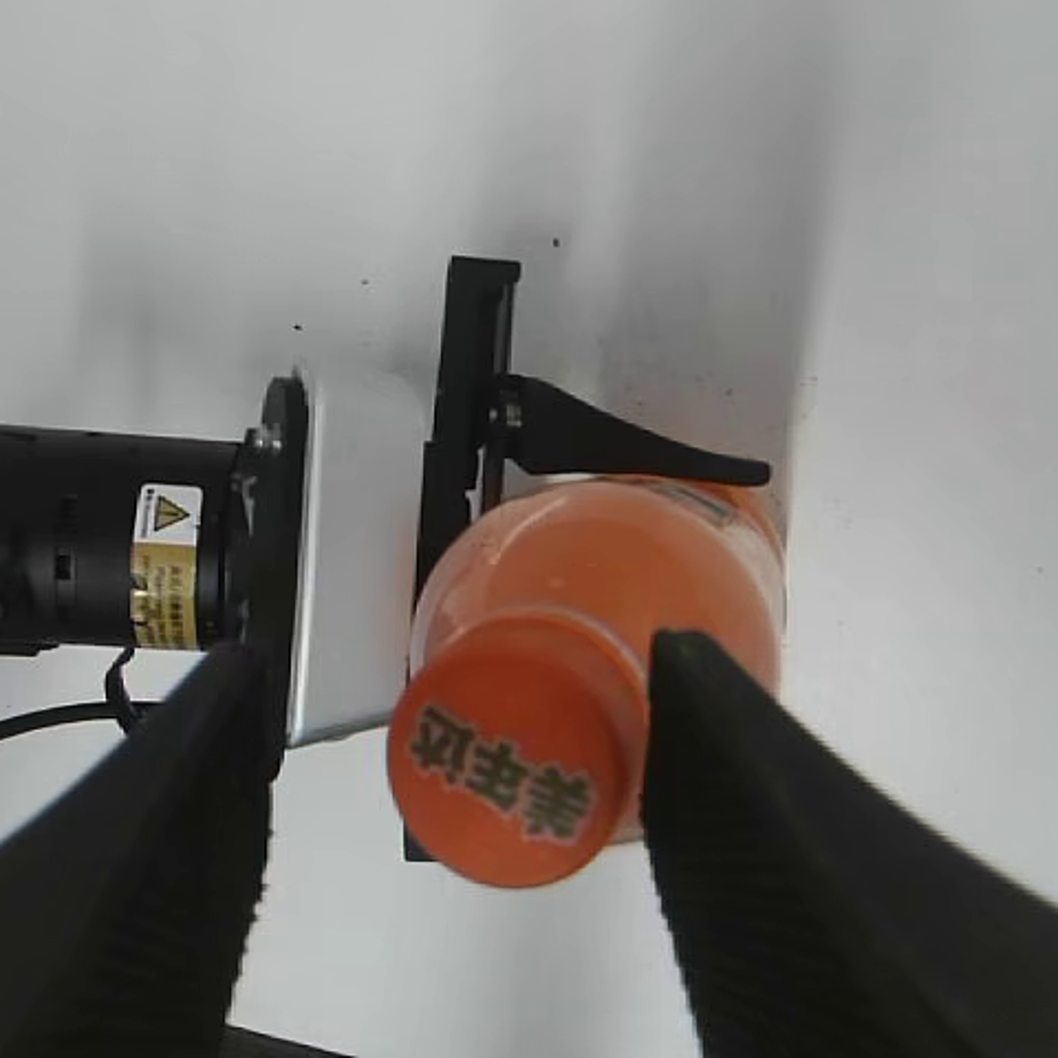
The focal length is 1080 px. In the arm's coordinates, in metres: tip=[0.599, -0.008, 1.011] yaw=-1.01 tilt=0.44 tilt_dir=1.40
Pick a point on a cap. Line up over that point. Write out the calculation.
Cap: at (516, 748)
Going straight down, the gripper lands at: (461, 715)
Error right in the picture ≈ 0.006 m
Error up in the picture ≈ -0.003 m
Picture right, in the arm's axes = (cos(yaw), sin(yaw)) = (cos(-1.01), sin(-1.01)) = (0.532, -0.847)
Picture up, in the arm's axes = (-sin(yaw), cos(yaw)) = (0.847, 0.532)
Move = error right × picture right + error up × picture up = 0.006 × (0.532, -0.847) + (-0.003) × (0.847, 0.532) = (0.001, -0.007) m
Goal = tip + move = (0.599, -0.008) + (0.001, -0.007) = (0.600, -0.015) m
Length of the move = √(0.001² + (-0.007)²) = 0.007 m
Lined up to begin with (within 0.02 m)? 0.007 < 0.02, so yes
